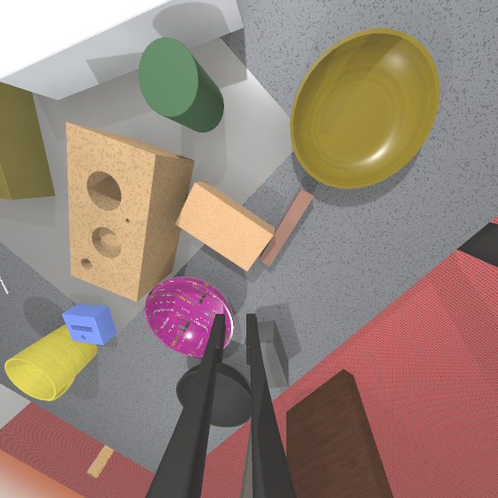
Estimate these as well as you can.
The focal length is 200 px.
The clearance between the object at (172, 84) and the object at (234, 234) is 5.2 cm.
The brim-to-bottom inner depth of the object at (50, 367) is 7.8 cm.
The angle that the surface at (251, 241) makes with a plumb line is 90 degrees.
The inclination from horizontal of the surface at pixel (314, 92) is 38 degrees.
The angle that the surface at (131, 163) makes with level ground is 0 degrees.
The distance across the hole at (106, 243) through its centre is 3.4 cm.
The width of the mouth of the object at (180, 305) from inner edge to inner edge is 12.2 cm.
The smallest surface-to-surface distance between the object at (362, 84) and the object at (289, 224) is 1.6 cm.
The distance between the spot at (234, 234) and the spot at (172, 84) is 14.0 cm.
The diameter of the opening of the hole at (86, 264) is 1.4 cm.
